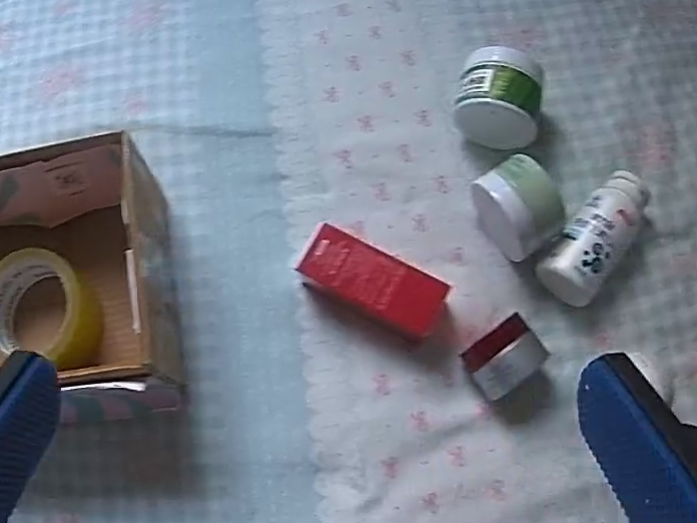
- Does nudging the white pill bottle at (605, 226) toward the left edge of the picture mean closing in on the yellow tape roll sideways?
- yes
- If we want the yellow tape roll and the white pill bottle at (605, 226) less likely to touch, which way should the white pill bottle at (605, 226) be nudged sideways in the picture, left or right?
- right
